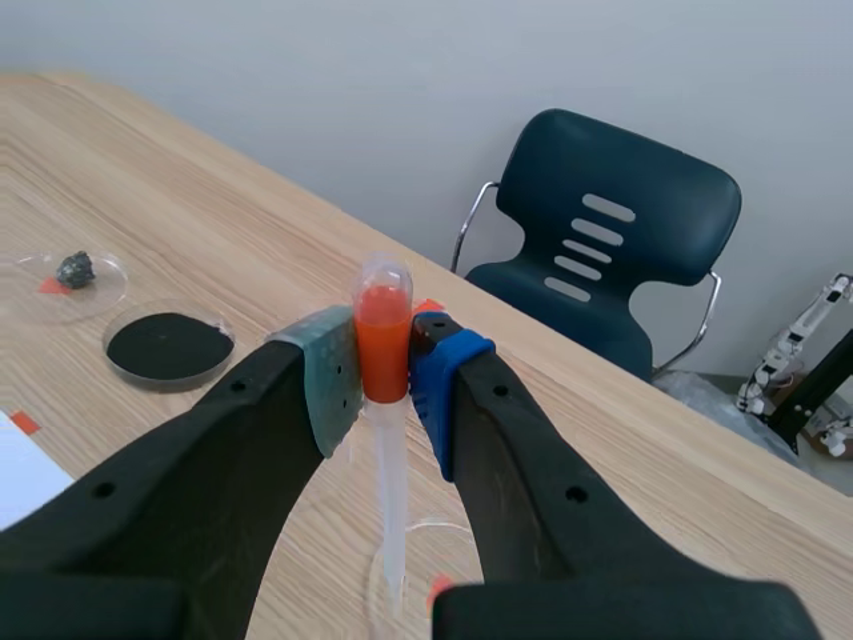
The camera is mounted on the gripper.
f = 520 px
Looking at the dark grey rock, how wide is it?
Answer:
~0.027 m
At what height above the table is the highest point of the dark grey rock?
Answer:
~0.020 m
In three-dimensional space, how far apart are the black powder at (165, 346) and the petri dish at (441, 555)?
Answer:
~0.248 m
